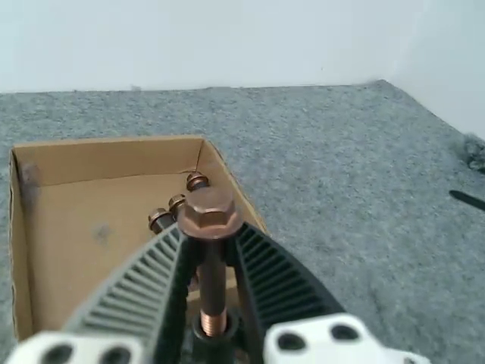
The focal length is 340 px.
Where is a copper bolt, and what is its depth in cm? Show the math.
Position in the image: (198, 180)
Edges: (186, 183), (207, 177)
Span in the image = √((207 - 186)² + (183 - 177)²) = 22 px
Physical span ≈ 1.9 cm
Distance = focal length · physical span / span in the image = 340 · 1.9 / 22 = 29.4 cm
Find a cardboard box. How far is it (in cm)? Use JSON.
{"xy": [85, 195], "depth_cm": 28.1}
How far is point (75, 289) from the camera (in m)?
0.227
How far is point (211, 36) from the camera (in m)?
0.405
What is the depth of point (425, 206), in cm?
39.2
